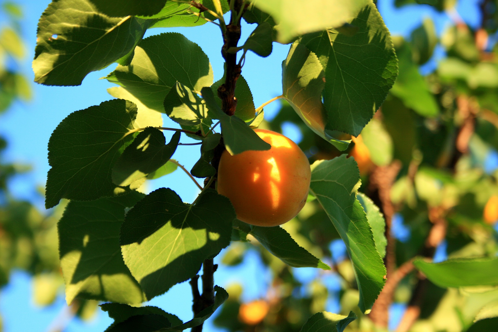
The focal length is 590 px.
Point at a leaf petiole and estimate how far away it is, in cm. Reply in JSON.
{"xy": [187, 173], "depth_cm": 32.6}
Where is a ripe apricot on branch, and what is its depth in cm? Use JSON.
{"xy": [266, 180], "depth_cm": 27.0}
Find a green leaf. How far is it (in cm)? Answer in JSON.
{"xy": [350, 222], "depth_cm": 28.7}
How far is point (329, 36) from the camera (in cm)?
27.1
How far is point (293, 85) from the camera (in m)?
0.28
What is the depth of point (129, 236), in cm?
26.0
